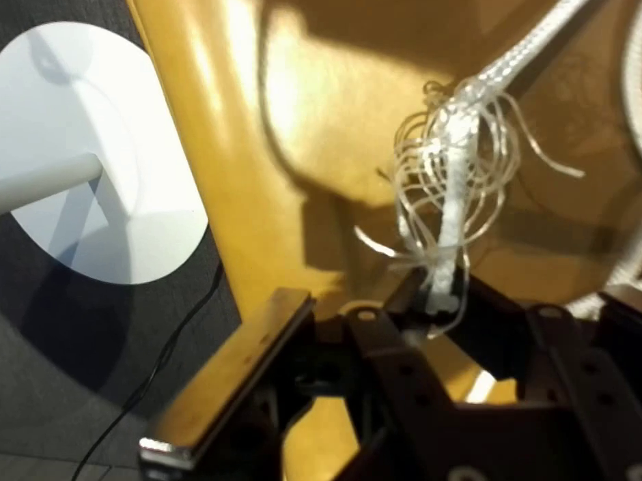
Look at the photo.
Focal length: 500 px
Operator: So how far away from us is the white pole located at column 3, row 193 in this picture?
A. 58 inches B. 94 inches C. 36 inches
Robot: C.
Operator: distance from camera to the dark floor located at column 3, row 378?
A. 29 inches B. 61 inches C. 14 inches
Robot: B.
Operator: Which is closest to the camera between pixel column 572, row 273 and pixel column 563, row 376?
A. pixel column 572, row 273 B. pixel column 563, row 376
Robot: B.
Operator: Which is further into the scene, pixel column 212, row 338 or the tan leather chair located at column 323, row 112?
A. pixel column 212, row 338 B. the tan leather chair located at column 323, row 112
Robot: A.
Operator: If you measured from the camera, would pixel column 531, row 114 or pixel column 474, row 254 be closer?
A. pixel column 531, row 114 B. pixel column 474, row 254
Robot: A.
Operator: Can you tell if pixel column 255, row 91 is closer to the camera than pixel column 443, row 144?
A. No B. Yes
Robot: A.
